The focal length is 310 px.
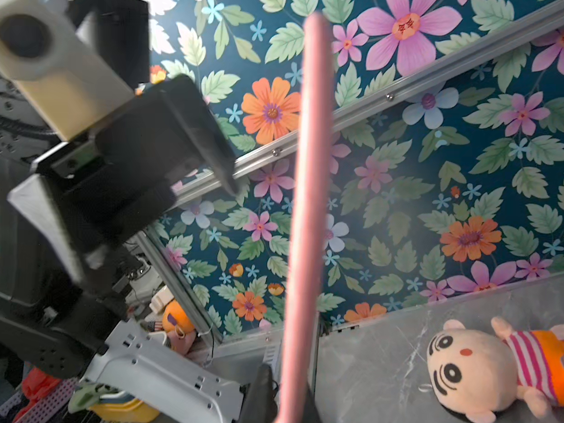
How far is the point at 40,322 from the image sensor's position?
1.126 ft

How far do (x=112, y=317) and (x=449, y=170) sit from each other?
57.7 centimetres

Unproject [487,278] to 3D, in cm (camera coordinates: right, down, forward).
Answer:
(40.9, 12.4, 63.0)

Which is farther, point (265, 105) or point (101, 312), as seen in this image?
point (265, 105)

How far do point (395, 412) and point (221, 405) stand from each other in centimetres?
27.1

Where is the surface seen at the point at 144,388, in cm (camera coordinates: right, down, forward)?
(-17.3, 20.8, 38.5)

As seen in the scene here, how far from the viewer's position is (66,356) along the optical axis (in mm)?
350

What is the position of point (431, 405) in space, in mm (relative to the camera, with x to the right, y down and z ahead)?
(220, 267, 467)

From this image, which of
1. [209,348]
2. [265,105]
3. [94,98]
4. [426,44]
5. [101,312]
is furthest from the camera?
[209,348]

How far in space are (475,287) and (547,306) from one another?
143 mm

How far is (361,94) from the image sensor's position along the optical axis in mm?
519

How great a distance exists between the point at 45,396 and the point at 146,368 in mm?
1200

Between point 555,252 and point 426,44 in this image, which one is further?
point 555,252

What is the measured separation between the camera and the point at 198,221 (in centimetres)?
70.3

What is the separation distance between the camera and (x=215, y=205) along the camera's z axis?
677 mm

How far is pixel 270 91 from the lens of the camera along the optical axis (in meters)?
0.543

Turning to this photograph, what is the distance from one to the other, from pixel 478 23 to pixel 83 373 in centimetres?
69.0

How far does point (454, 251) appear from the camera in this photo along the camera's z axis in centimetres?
62.0

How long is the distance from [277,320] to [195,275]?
0.236m

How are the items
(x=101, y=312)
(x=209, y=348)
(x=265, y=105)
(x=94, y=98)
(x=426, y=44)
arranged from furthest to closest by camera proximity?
(x=209, y=348)
(x=265, y=105)
(x=426, y=44)
(x=101, y=312)
(x=94, y=98)

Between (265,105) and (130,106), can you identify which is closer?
(130,106)

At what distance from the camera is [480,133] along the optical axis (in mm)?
520

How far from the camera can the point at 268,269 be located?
0.725m
